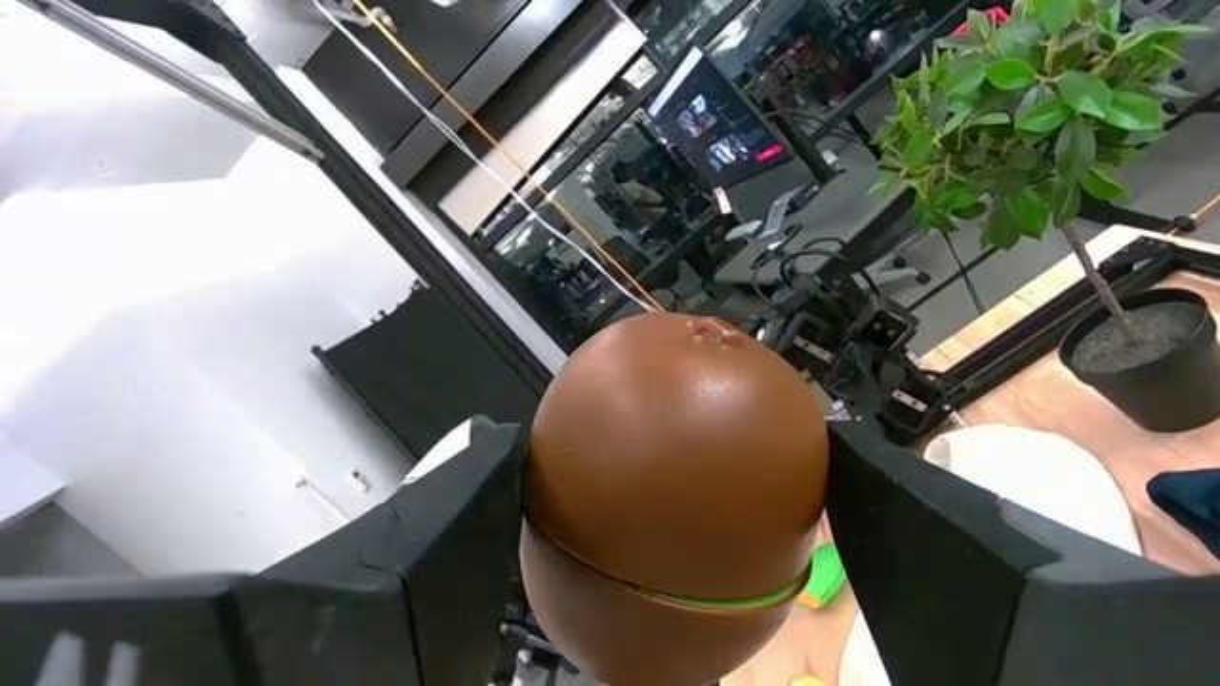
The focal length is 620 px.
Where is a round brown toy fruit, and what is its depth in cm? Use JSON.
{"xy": [679, 446], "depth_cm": 9.1}
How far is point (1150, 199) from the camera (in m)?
2.30
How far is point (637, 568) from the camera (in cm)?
9.2
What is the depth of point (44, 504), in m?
2.63
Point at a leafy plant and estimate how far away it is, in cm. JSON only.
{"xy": [1032, 103], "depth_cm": 43.6}
